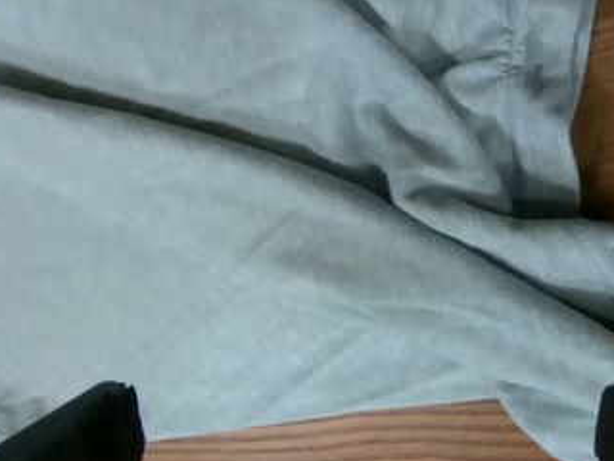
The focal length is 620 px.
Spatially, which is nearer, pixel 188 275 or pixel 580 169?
pixel 580 169

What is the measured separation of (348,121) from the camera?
0.700 ft

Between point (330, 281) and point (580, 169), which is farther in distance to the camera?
point (330, 281)

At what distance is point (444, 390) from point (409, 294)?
56 mm

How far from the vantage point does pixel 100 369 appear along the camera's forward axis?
33.8 centimetres

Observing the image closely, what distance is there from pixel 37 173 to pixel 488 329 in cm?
20.3

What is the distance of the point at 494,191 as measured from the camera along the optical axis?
7.79 inches

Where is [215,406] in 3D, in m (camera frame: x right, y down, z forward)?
(-0.043, 0.084, 0.314)

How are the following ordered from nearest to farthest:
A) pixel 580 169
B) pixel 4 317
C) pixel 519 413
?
pixel 580 169, pixel 519 413, pixel 4 317

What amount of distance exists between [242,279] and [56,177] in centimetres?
9.5

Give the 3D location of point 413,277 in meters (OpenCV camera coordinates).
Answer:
(0.037, 0.016, 0.214)

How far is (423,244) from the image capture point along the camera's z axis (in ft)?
0.69

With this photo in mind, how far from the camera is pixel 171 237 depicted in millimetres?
268

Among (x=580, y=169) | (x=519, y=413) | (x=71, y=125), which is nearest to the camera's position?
(x=580, y=169)

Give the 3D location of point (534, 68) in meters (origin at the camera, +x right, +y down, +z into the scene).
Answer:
(0.068, -0.049, 0.178)

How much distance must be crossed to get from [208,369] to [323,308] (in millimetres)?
84

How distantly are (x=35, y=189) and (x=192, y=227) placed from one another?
0.280ft

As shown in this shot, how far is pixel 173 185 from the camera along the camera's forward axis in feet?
0.82

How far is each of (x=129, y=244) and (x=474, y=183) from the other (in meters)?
0.16

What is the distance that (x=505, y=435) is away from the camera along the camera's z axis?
255mm

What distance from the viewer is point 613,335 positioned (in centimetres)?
19.1

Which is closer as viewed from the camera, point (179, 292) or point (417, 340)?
point (417, 340)

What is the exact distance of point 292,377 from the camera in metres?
0.28
